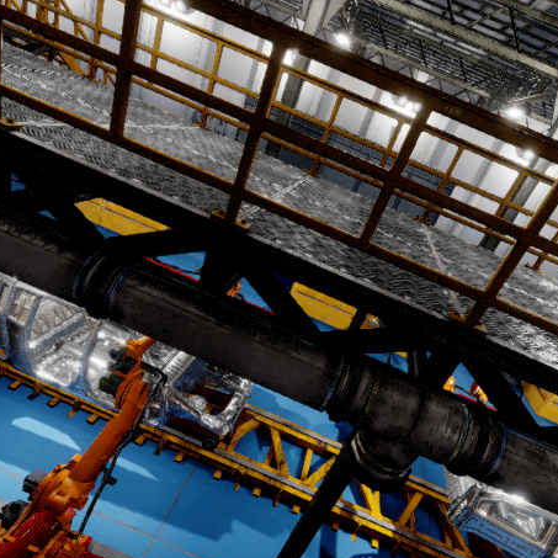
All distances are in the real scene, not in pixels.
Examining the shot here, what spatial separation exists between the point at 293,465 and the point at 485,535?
9.87ft

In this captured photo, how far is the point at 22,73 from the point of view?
5.53 meters

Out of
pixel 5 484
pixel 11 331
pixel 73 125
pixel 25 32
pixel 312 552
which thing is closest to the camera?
pixel 73 125

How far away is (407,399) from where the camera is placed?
2734 millimetres

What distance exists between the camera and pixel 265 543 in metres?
5.11

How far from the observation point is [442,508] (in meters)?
6.40

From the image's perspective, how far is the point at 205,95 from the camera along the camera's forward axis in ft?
9.28

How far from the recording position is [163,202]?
3.17 metres

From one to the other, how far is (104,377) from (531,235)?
4091 millimetres

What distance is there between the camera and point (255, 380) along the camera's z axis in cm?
288

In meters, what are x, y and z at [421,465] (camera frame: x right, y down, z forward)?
(2.88, 3.75, 7.44)

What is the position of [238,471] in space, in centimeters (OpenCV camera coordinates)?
(-62, 301, 593)

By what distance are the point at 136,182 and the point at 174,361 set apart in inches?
131

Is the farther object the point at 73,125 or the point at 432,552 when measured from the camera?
the point at 432,552

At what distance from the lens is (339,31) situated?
631 inches

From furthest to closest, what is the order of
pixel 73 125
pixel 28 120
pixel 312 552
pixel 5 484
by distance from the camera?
pixel 312 552 → pixel 5 484 → pixel 28 120 → pixel 73 125

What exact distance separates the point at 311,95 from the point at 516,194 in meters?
18.1

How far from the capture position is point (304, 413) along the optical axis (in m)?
7.71

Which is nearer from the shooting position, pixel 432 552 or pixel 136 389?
pixel 136 389

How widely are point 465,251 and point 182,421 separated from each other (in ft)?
16.4

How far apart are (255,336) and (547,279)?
555cm

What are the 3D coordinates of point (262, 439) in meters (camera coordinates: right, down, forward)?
(-0.27, 2.86, 6.77)
